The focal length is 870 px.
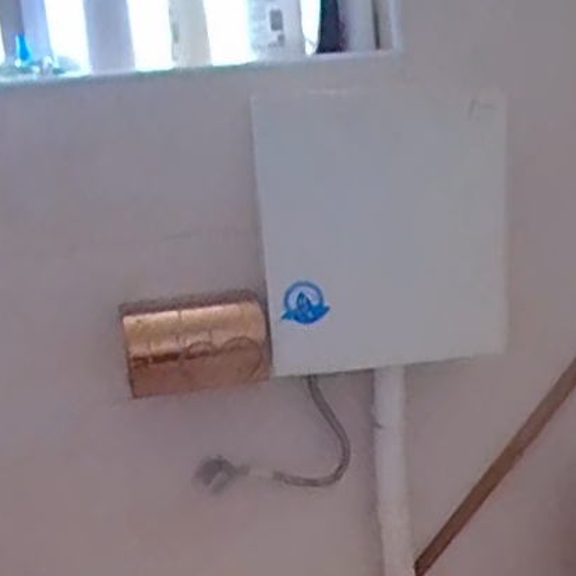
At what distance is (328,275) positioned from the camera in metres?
1.29

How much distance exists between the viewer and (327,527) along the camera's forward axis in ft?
4.62

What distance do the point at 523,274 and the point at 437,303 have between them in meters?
0.16

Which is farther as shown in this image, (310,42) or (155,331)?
(310,42)

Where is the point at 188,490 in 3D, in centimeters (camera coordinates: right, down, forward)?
(-16.0, 32.6, 138.8)

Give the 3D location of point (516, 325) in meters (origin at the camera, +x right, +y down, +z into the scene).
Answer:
(0.373, 0.062, 1.423)

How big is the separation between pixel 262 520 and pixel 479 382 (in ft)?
1.37

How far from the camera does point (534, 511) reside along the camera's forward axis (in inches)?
57.90

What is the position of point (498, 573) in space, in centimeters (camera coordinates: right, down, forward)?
(35.4, 48.1, 144.9)

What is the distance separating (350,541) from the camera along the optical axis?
1.41m

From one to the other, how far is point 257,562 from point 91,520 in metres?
0.28

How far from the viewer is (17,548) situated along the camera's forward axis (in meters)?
1.40

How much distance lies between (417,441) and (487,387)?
14.6 cm

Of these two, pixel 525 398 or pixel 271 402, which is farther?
pixel 525 398

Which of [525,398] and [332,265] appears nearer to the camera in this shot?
[332,265]

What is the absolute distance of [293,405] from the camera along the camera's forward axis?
134.3 centimetres

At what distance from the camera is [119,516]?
139.3 centimetres

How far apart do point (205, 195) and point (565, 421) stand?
773mm

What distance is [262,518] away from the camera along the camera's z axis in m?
1.40

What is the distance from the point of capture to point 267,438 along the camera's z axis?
1361mm

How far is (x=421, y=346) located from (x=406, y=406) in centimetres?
10.2
